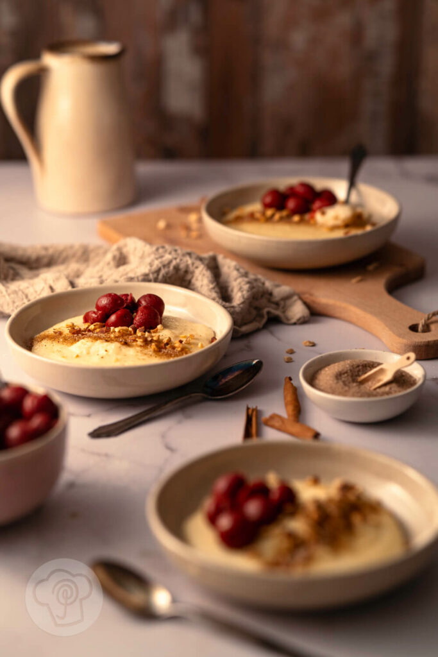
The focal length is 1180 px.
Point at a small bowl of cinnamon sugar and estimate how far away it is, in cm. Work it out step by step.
Location: (354, 393)
Edge pixels: (299, 379), (420, 391)
Size in pixels = sqrt((420 - 299)**2 + (391 - 379)**2) = 122 px
Real size ~ 9.3 cm
Depth = focal length * real size / size in pixels = 1180 * 9.3 / 122 = 90.0 cm
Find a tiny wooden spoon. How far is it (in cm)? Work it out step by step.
Location: (387, 371)
Edge pixels: (360, 382), (414, 355)
Size in pixels = sqrt((414 - 360)**2 + (382 - 355)**2) = 60 px
Real size ~ 4.6 cm
Depth = focal length * real size / size in pixels = 1180 * 4.6 / 60 = 90.5 cm
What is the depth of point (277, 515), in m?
0.724
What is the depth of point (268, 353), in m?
1.021
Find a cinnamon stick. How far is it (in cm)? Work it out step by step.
Location: (290, 427)
Edge pixels: (262, 417), (318, 436)
Size in pixels = sqrt((318 - 262)**2 + (436 - 417)**2) = 59 px
Real size ~ 4.5 cm
Depth = focal length * real size / size in pixels = 1180 * 4.5 / 59 = 90.0 cm
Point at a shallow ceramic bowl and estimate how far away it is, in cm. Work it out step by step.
Location: (122, 373)
Edge pixels: (9, 346), (230, 337)
Size in pixels = sqrt((230 - 9)**2 + (346 - 337)**2) = 221 px
Real size ~ 17.2 cm
Depth = focal length * real size / size in pixels = 1180 * 17.2 / 221 = 91.8 cm
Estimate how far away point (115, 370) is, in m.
0.881
